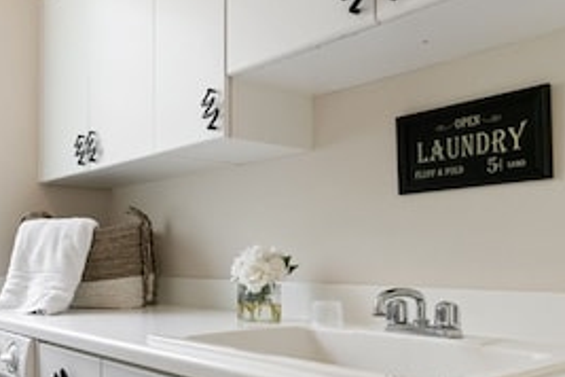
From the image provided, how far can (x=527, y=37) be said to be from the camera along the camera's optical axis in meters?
1.39

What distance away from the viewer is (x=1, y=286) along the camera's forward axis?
2.07m

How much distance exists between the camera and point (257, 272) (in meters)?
1.53

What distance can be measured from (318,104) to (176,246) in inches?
29.2

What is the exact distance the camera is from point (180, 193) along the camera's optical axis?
2.11m

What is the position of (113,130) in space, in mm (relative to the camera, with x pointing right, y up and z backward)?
(-549, 187, -1841)

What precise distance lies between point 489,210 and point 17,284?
1.40m

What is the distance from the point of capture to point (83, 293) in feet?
6.25

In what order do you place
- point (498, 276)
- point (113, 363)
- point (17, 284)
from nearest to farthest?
point (113, 363)
point (498, 276)
point (17, 284)

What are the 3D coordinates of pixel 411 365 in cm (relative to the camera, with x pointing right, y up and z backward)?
(26, -37, -126)

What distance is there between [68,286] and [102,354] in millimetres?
643

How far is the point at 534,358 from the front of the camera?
111cm

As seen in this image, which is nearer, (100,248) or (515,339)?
(515,339)

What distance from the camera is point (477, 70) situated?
4.77 ft

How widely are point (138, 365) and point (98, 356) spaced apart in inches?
6.5

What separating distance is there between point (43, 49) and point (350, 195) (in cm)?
142

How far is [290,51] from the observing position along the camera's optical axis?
1.39 meters

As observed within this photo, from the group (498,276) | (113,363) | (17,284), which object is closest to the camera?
(113,363)

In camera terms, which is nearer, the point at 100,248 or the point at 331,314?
the point at 331,314

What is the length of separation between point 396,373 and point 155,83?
3.35ft

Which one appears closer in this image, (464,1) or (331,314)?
(464,1)

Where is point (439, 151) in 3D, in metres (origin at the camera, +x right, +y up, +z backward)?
(0.34, 0.07, -1.48)

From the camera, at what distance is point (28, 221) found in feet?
6.37
